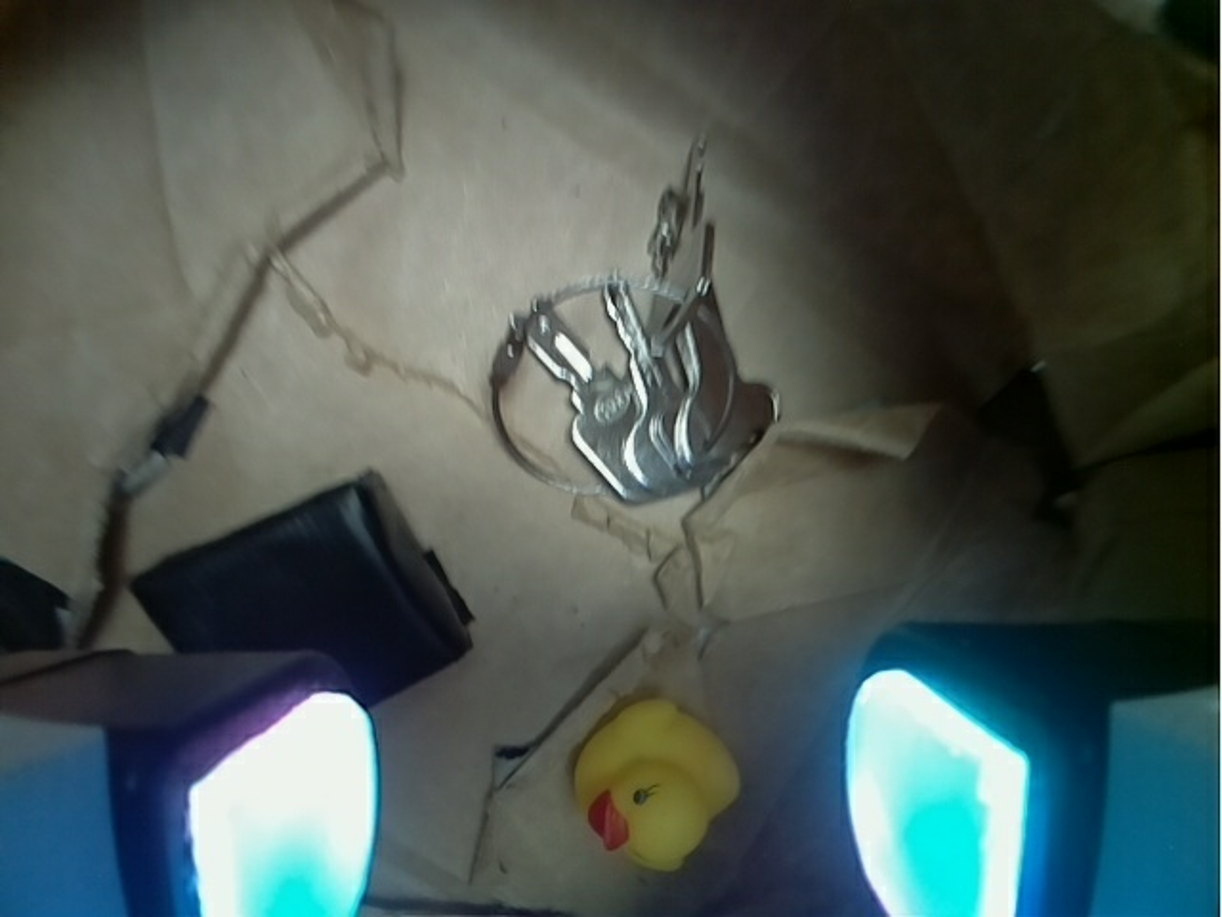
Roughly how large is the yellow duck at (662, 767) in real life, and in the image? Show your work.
Real span ≈ 3.1 cm
Opposite edges: (604, 840), (698, 723)
Span in the image = √((698 − 604)² + (840 − 723)²) = 150 px
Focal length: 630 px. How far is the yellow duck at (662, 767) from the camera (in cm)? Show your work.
Distance = focal length × real span ÷ span in the image = 630 × 3.1 ÷ 150 = 13.0 cm
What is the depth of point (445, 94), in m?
0.134
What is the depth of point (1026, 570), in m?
0.142
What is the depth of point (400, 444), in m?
0.136
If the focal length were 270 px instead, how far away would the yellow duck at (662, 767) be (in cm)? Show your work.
Distance = focal length × real span ÷ span in the image = 270 × 3.1 ÷ 150 = 5.6 cm
